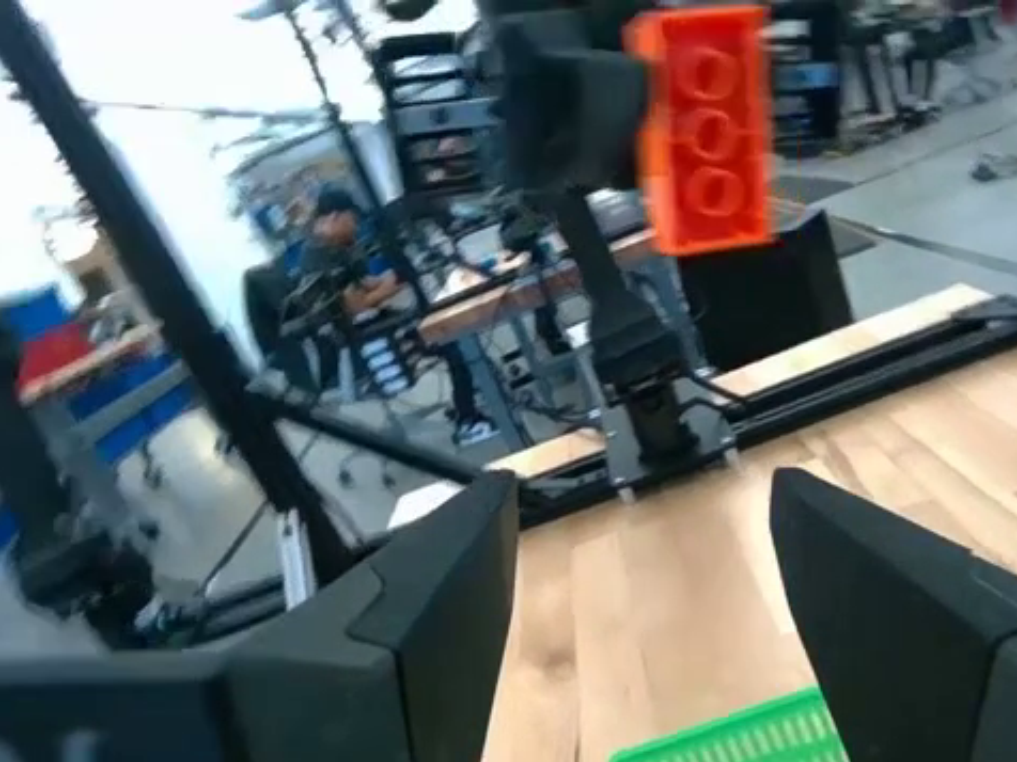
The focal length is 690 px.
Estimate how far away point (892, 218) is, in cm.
406.2
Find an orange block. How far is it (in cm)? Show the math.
Pixel: (699, 43)
Edges: (642, 134), (770, 127)
Apparent size = √((770 − 642)² + (134 − 127)²) = 128 px
Real size ≈ 3.7 cm
Depth = focal length × real size ÷ apparent size = 690 × 3.7 ÷ 128 = 19.9 cm
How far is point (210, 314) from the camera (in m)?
0.610
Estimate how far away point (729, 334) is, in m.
2.770
